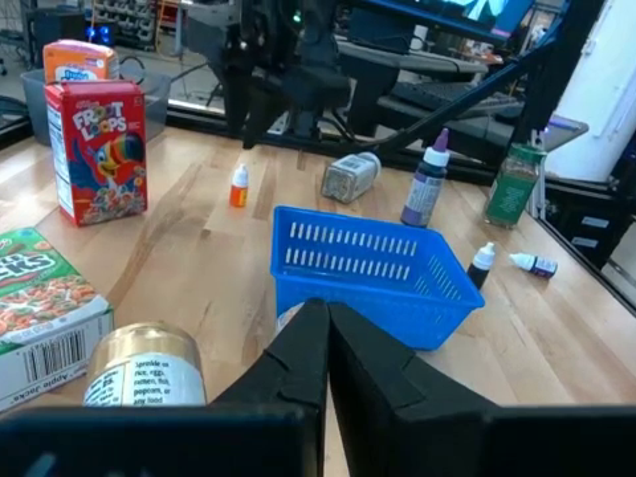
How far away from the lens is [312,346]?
0.078 metres

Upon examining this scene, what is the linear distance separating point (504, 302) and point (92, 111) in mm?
461

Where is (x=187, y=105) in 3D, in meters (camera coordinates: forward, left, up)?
(0.786, 0.244, 0.249)

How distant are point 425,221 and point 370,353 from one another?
0.543 meters

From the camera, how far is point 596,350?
0.438 metres

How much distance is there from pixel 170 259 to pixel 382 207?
0.338 m

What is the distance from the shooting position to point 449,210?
2.251 feet

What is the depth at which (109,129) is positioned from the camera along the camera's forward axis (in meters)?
0.399

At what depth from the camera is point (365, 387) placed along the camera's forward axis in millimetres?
71

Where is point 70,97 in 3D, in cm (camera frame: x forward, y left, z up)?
(36.3, 21.8, 12.5)

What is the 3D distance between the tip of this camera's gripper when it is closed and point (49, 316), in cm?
21.7

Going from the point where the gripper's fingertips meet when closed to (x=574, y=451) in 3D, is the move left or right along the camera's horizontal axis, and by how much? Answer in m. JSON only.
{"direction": "right", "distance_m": 0.019}

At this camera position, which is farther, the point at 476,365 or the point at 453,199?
the point at 453,199

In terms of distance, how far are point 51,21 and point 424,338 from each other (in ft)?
12.343

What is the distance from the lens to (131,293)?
35.6cm

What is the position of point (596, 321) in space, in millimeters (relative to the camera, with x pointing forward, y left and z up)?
(486, -304, -91)

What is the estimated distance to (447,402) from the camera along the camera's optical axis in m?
0.060

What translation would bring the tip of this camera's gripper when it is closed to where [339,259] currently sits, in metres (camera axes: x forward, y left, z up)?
(0.341, -0.020, -0.001)

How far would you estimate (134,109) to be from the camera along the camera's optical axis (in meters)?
0.408

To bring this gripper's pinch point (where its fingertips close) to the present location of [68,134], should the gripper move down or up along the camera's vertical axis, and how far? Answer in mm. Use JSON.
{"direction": "up", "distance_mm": 115}

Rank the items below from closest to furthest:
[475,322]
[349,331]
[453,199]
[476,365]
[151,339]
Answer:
[349,331], [151,339], [476,365], [475,322], [453,199]

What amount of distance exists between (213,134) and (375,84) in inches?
14.60

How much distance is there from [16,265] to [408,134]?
0.655m

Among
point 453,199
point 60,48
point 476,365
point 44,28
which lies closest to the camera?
point 476,365

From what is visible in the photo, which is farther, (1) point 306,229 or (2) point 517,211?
(2) point 517,211

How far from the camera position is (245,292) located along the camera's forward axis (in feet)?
1.289

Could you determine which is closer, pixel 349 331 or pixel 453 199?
pixel 349 331
